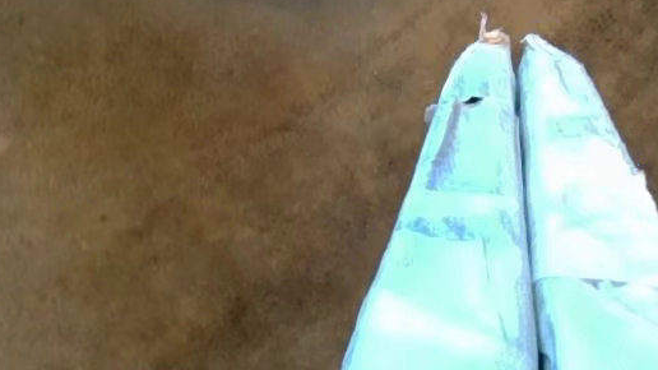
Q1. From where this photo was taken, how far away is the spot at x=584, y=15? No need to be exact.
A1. ~0.60 meters

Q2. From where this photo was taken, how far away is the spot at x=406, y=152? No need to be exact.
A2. ~0.62 meters

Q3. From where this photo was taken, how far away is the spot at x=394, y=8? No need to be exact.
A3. ~0.62 meters

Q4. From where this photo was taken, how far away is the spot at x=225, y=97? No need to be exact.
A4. ~0.63 meters

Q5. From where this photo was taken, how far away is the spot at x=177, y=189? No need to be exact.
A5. ~0.64 meters

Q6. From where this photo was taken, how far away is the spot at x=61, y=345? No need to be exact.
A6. ~0.64 meters

